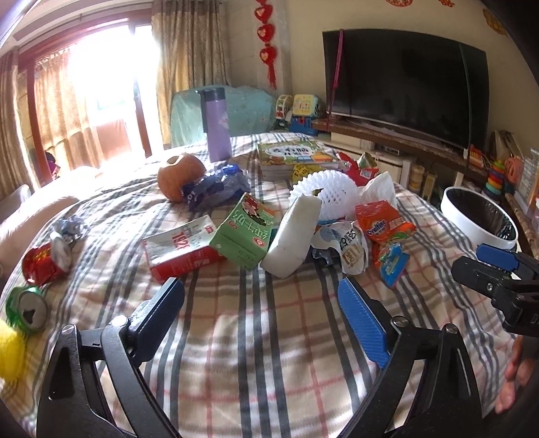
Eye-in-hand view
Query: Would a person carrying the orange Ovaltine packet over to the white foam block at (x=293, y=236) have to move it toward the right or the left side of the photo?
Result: left
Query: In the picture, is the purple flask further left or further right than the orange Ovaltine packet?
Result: left
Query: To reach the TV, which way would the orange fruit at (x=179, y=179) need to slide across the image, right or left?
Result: right
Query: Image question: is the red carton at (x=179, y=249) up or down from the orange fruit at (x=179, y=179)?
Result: down
